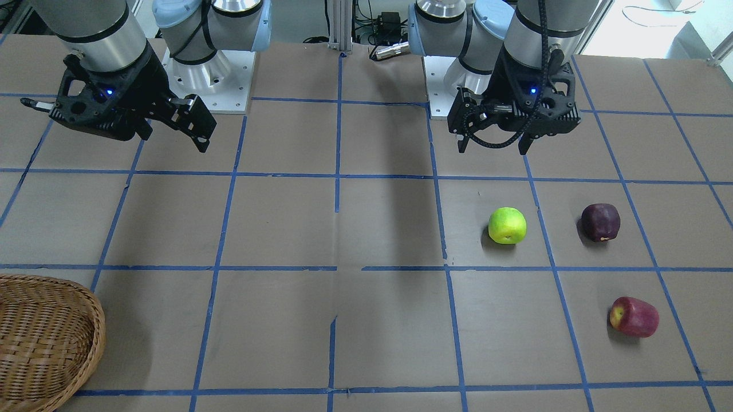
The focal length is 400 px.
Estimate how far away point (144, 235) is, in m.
0.868
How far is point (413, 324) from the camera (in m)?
0.800
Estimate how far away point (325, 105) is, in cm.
108.3
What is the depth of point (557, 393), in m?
0.749
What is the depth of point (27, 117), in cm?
101.0
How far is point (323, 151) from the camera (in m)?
1.001
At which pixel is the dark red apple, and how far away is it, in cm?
(599, 221), 87.1 cm
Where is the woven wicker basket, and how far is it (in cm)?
(53, 331), 74.3 cm
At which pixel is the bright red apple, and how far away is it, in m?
(633, 316), 0.762 m
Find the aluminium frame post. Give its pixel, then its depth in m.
(340, 10), 1.091 m
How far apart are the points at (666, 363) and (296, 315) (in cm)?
73.9
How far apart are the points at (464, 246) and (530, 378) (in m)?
0.289
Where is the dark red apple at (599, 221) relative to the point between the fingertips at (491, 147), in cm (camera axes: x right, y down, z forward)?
32.1, 12.0, 27.1
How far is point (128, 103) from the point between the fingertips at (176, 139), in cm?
13.0
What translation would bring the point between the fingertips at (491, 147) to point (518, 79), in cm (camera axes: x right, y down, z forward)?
-1.5, -5.5, -14.9
